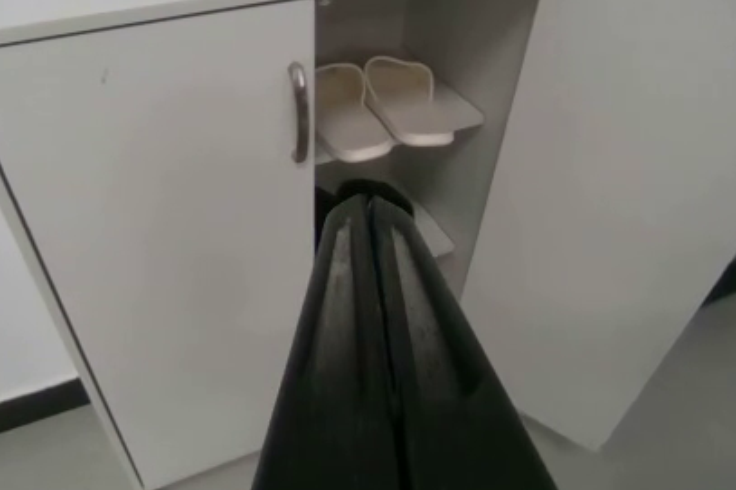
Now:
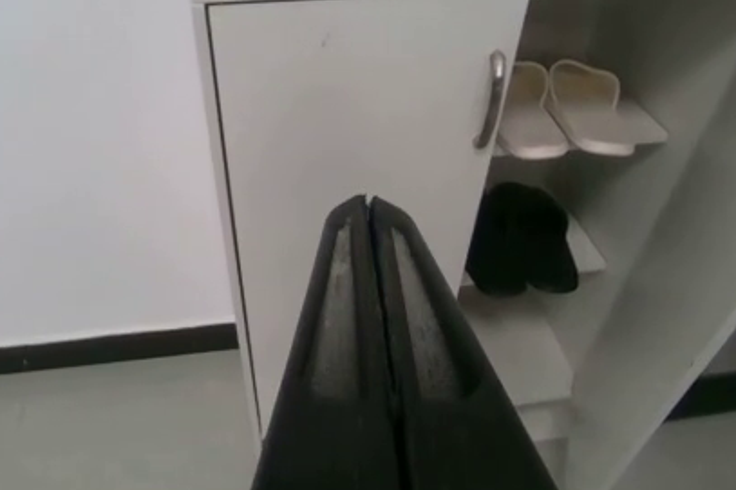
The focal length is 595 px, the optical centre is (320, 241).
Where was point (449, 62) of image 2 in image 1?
[245, 80]
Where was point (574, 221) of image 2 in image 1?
[420, 209]
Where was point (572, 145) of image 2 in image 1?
[396, 141]
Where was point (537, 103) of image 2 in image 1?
[358, 103]
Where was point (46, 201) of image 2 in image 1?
out of view
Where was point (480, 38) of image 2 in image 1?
[273, 52]
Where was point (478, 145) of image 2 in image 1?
[297, 159]
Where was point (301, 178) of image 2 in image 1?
[114, 221]
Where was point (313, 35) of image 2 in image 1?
[88, 71]
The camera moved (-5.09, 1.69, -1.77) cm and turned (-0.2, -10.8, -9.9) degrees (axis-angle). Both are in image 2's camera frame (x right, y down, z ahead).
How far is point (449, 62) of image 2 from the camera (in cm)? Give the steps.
Same point in image 1: (245, 80)
Lens distortion: small
Corrected for the turn = (245, 80) rotated by (0.2, 10.8, 9.9) degrees = (386, 77)
Disparity in x = 386 - 449 = -63 px
Pixels from centre = 386 - 320 = 66 px
Depth = (focal length × move right - pixels from centre × move ahead) / disparity = (595 × (-5.09) - 66 × (-1.77)) / (-63) = (-3028.55 - (-116.82)) / (-63) = -2911.73 / (-63) = 46.2 cm
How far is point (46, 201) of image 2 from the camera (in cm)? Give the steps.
Same point in image 1: out of view, so can't triangulate
Depth ≈ 82.1 cm
